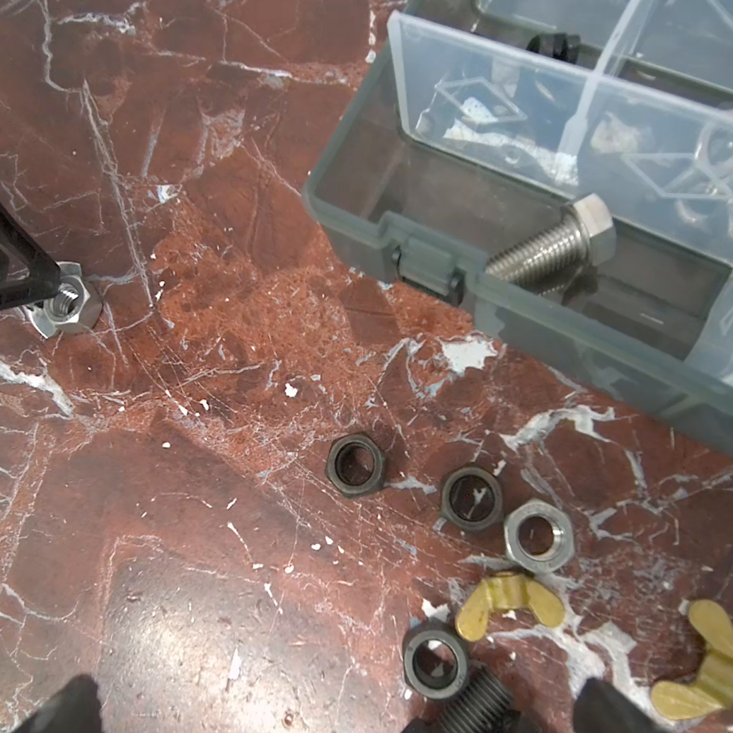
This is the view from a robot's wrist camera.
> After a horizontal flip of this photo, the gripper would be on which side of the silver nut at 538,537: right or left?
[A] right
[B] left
[A]
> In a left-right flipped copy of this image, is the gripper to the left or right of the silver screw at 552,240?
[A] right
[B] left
[A]
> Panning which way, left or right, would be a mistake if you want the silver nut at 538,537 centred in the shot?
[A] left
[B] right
[A]
